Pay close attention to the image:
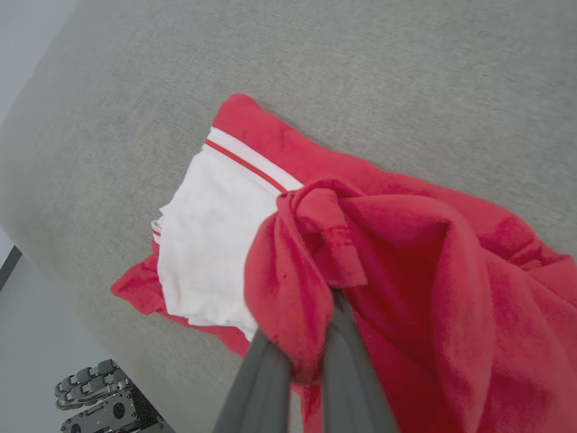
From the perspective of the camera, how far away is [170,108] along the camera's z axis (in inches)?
10.72

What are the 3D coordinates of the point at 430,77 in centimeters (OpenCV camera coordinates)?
(9.7, -9.5, 19.6)

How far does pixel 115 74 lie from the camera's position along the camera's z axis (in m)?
0.323

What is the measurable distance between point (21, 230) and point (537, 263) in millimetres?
477

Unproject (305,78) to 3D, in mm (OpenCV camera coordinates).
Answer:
(13, -107, 228)

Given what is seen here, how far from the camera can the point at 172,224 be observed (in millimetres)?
192

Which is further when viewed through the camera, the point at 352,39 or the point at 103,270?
the point at 103,270

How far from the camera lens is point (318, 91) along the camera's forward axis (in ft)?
0.726

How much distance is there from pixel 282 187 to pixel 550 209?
0.499 ft

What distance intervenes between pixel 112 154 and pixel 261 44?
0.576ft

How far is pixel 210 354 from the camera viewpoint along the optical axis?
22.0 centimetres

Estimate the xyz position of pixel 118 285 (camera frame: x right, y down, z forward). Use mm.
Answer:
(-126, 51, 223)

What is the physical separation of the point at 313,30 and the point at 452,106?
0.429ft

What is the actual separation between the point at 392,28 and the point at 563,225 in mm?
177

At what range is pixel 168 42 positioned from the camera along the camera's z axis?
304 millimetres

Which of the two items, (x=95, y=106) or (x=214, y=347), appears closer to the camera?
(x=214, y=347)

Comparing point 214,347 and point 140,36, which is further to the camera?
point 140,36

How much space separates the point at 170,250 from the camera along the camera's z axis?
0.625ft

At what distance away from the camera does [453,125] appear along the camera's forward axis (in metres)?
0.183

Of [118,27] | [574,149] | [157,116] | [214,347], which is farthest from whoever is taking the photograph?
[118,27]

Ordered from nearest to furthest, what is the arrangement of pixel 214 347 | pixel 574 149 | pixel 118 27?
1. pixel 574 149
2. pixel 214 347
3. pixel 118 27

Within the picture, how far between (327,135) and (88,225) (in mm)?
247

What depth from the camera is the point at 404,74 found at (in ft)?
0.667
